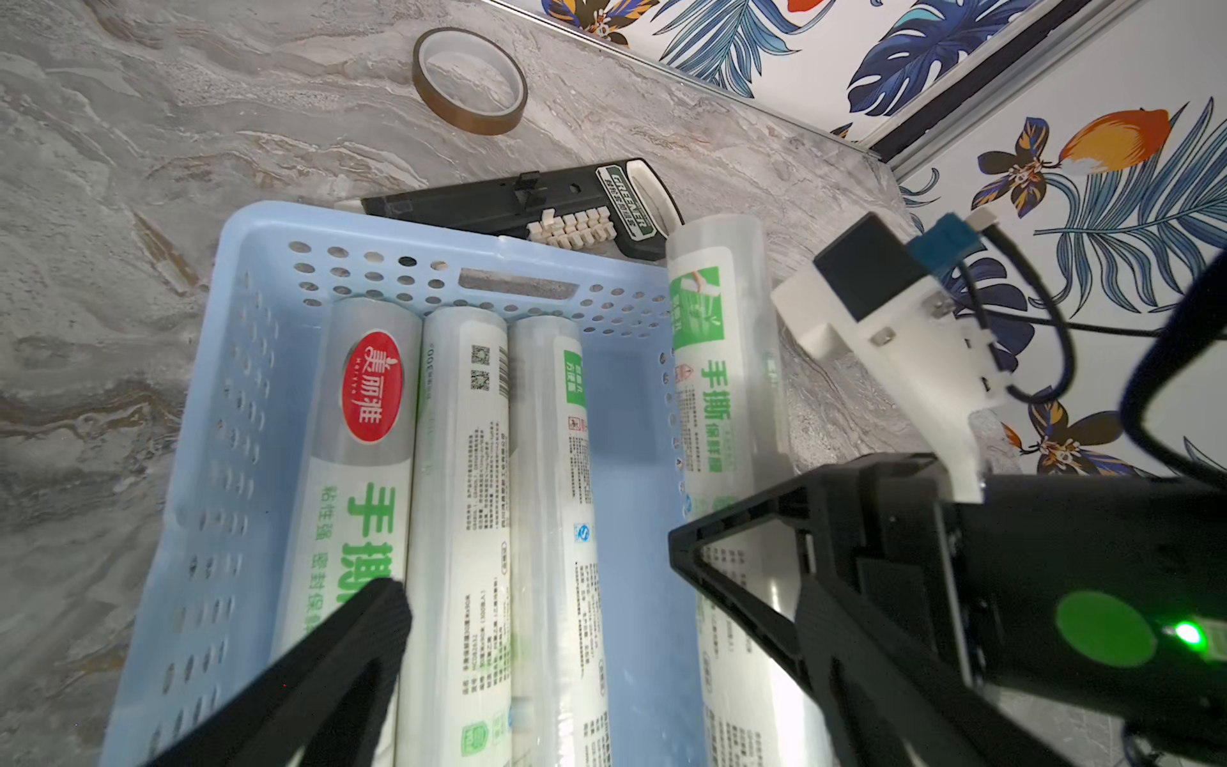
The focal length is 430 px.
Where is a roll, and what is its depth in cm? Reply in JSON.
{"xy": [454, 712], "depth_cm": 18.5}
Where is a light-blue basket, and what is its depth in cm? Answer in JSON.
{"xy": [300, 257], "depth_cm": 19.4}
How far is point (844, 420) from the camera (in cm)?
41.7
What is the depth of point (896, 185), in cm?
70.3
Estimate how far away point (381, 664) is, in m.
0.09
